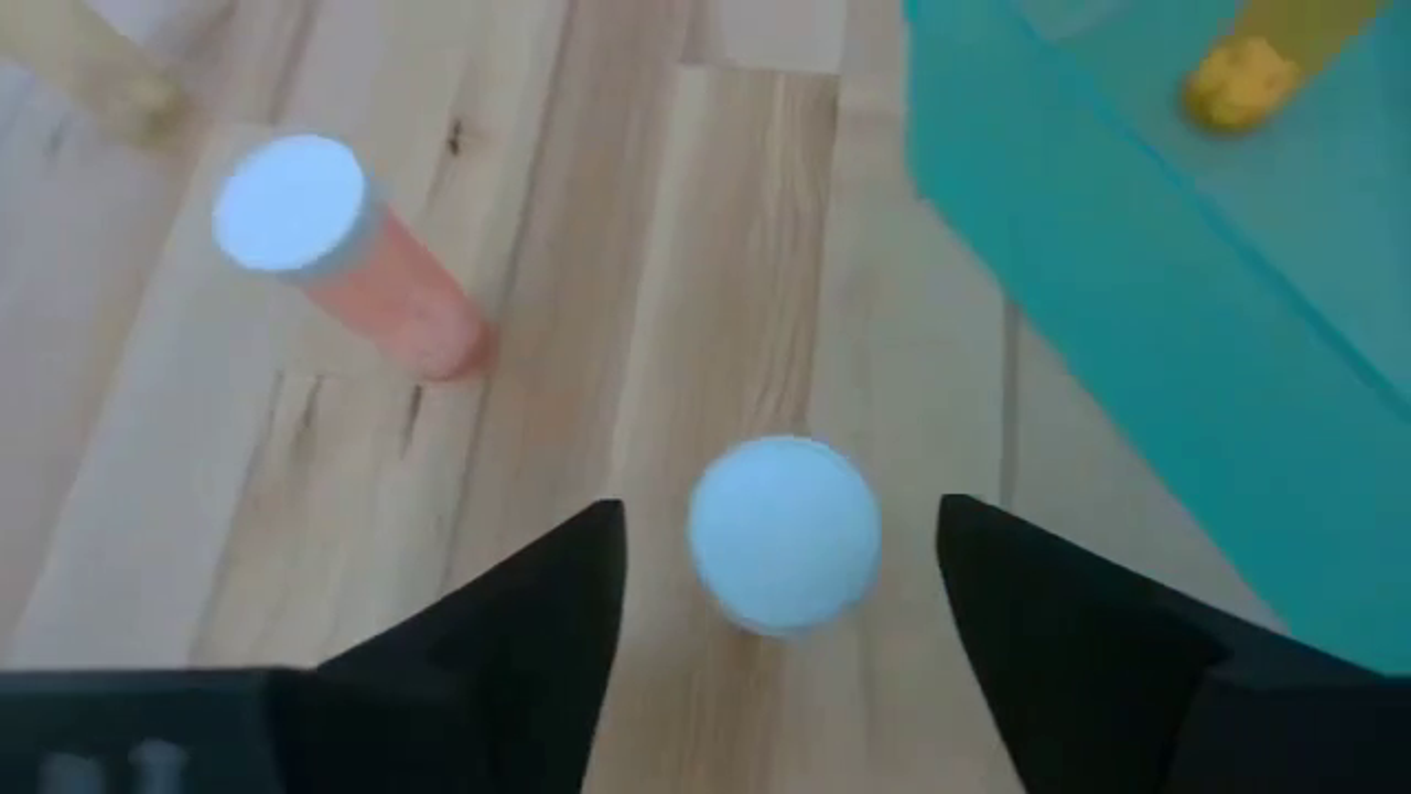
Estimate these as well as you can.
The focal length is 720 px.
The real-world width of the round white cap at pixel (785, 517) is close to 2.6 cm.
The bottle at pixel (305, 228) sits 11.7 cm from the camera.
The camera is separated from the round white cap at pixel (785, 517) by 9.7 cm.
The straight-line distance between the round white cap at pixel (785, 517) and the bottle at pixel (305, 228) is 9.2 cm.
